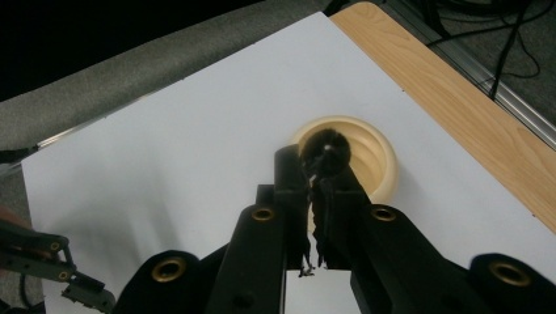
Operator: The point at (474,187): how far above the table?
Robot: Around 0.000 m.
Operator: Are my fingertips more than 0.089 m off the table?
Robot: Yes.
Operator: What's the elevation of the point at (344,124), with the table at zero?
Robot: Around 0.093 m.
